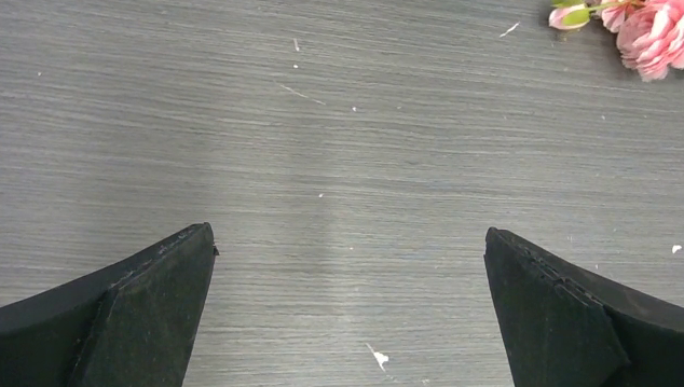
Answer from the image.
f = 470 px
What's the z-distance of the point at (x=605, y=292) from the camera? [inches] About 3.5 in from the camera.
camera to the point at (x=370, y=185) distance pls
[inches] Estimated at 14.1 in.
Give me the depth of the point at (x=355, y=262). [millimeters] I'd estimate 350 mm.
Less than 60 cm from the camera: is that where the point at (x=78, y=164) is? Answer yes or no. yes
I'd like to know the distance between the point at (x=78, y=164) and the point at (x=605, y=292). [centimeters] I get 33.5 cm.
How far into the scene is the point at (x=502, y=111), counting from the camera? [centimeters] About 38.6 cm.
